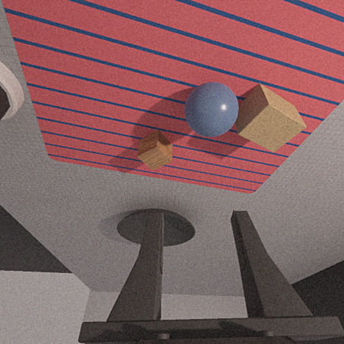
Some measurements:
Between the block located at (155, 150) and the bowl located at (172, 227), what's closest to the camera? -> The closer one is the block.
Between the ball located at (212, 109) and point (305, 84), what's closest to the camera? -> The closer one is the ball located at (212, 109).
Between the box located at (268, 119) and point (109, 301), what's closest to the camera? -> The closer one is the box located at (268, 119).
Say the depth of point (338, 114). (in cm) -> Maybe 28.7 cm.
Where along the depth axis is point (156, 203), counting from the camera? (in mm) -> The camera is 483 mm from point (156, 203).
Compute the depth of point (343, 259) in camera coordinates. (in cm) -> Approximately 73.2 cm.
